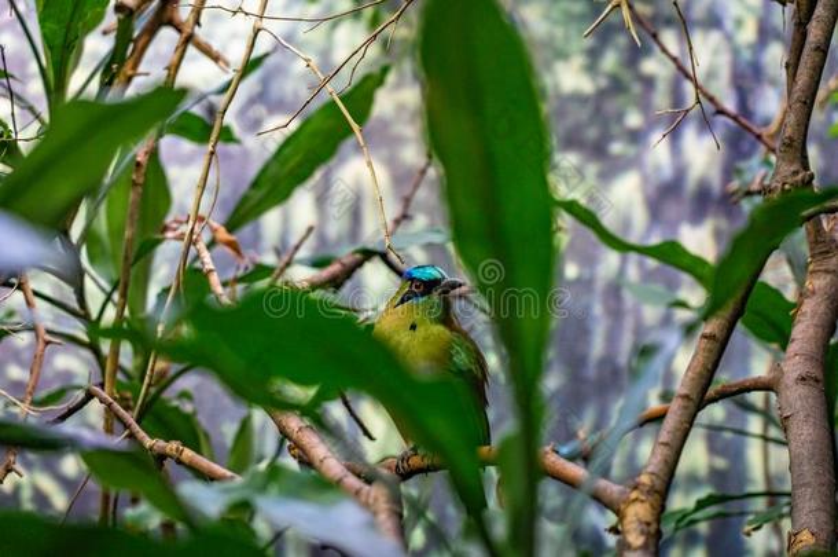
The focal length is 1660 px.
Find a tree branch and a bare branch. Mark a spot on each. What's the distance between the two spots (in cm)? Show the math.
Tree branch: at (547, 465), depth ≈ 140.7 cm
Bare branch: at (161, 444), depth ≈ 153.2 cm
Gap across the image ≈ 34.7 cm
Depth gap = 153.2 - 140.7 = 12.5 cm
Distance = √(gap across the image² + depth gap²) = √(34.7² + 12.5²) = 36.9 cm
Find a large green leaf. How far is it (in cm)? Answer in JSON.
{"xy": [331, 366], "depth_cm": 114.0}
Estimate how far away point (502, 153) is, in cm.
112.8
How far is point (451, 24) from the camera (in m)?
1.08
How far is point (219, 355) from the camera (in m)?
1.17
